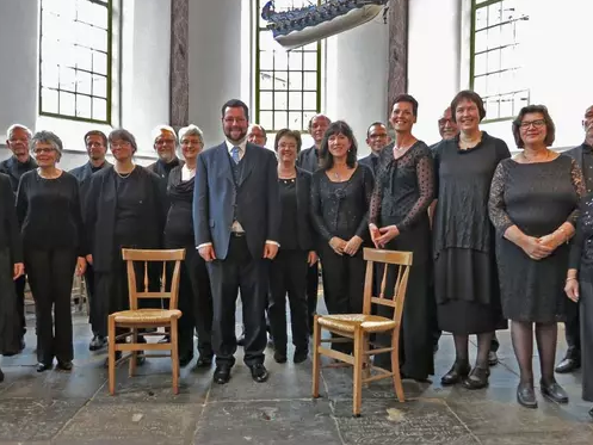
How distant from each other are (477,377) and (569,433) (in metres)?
0.76

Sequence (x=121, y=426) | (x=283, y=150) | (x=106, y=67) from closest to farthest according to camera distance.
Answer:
(x=121, y=426) → (x=283, y=150) → (x=106, y=67)

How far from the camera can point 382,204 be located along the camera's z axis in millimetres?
3683

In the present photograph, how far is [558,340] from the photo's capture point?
4980mm

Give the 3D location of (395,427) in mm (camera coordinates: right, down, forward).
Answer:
(494, 1026, 2805)

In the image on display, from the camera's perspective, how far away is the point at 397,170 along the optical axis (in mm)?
3588

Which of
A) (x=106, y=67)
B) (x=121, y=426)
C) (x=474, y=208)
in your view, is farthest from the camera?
(x=106, y=67)

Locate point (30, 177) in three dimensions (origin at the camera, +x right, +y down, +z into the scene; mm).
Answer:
(-1901, -324, 3930)

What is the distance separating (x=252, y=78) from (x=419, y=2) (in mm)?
3318

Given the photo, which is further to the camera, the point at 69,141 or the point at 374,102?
the point at 374,102

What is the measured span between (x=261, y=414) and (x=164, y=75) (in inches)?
305

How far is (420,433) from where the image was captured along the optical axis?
107 inches

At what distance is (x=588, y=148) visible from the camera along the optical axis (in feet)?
13.0

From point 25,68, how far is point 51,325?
5060mm

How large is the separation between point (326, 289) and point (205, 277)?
2.86 ft

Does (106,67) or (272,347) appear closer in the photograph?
(272,347)

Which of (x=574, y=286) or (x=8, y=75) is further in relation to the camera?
(x=8, y=75)

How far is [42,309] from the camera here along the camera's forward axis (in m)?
3.83

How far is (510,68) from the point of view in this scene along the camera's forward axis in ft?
30.1

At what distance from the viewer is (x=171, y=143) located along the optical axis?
447 cm

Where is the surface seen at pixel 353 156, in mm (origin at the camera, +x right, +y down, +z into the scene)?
(418, -481, 4085)

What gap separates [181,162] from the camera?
4.48 m

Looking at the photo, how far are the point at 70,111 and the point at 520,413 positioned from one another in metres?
8.05
